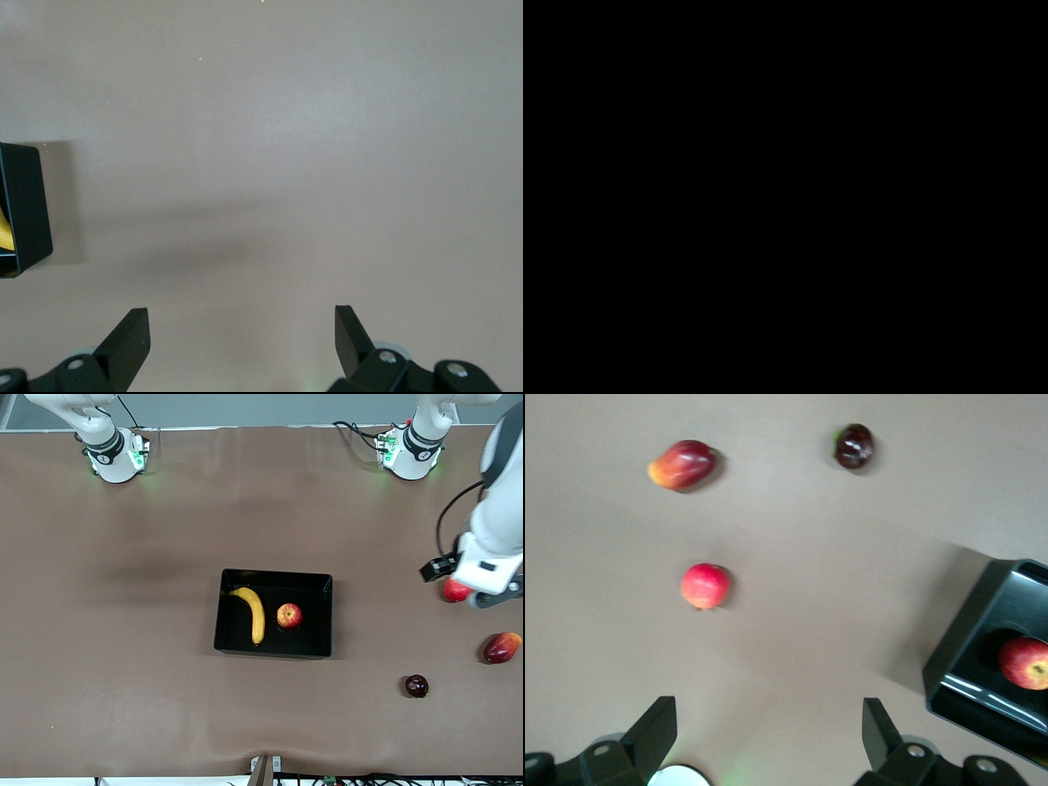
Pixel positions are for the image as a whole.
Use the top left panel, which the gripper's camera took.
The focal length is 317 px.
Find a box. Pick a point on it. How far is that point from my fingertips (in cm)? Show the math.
Where the fingertips would meet: at (242, 312), depth ≈ 16.4 cm
Box: at (24, 205), depth ≈ 56.8 cm
Ahead = object depth - fingertip depth = 56.8 - 16.4 = 40.4 cm
Right of the fingertips ≈ -42.2 cm
Down from the fingertips ≈ -4.5 cm
Total distance = √(ahead² + right² + down²) = √(40.4² + (-42.2)² + (-4.5)²) = 58.6 cm
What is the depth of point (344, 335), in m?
0.133
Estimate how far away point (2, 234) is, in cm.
55.8
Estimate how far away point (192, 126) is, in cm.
60.9
